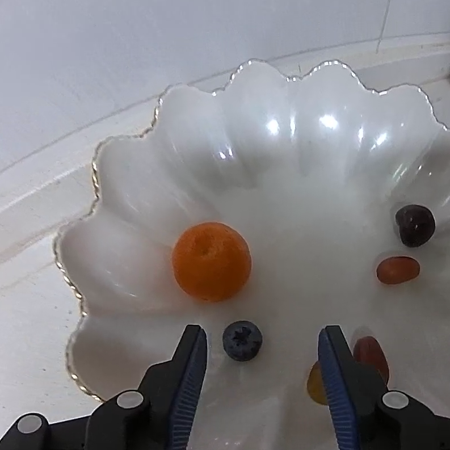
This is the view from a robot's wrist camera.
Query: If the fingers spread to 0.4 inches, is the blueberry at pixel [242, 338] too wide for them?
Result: Yes
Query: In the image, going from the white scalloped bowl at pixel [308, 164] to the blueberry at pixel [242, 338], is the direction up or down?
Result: down
